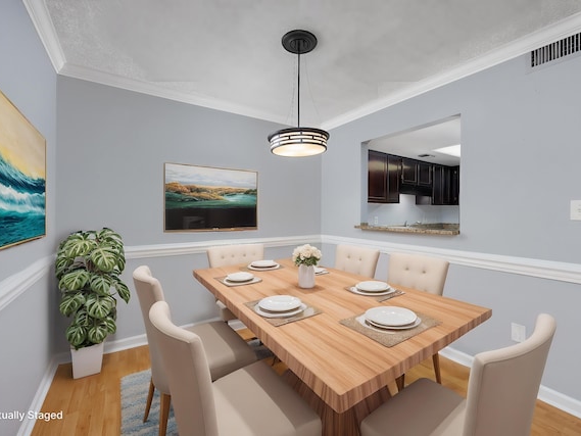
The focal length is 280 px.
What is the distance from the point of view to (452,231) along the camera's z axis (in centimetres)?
247

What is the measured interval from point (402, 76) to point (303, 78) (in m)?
0.93

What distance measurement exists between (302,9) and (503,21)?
4.50 ft

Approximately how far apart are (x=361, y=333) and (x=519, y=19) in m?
2.29

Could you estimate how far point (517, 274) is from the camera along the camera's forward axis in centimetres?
207

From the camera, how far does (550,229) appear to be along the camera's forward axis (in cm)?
191

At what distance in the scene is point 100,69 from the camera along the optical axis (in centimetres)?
250

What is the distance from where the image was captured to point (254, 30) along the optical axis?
1929 millimetres

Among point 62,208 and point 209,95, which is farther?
point 209,95

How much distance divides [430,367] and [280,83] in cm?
292

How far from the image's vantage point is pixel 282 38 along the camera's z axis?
201cm

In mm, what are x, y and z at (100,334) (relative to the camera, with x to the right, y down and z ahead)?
(-1478, 909, 2176)

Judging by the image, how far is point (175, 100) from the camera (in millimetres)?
2946

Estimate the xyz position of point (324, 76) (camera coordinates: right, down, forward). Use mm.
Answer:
(320, -1335, 2584)

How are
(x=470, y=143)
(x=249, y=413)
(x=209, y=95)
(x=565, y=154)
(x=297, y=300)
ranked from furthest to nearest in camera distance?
(x=209, y=95)
(x=470, y=143)
(x=565, y=154)
(x=297, y=300)
(x=249, y=413)

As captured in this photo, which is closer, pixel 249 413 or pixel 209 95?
pixel 249 413

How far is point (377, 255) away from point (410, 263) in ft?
1.12

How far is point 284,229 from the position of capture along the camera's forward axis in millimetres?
3760

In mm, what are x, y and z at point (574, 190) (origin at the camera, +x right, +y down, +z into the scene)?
(1909, -184, 1807)

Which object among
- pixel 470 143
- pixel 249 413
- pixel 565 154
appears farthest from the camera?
pixel 470 143

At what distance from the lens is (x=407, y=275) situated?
213 centimetres

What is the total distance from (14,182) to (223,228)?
6.33 feet

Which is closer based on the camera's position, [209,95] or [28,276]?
[28,276]
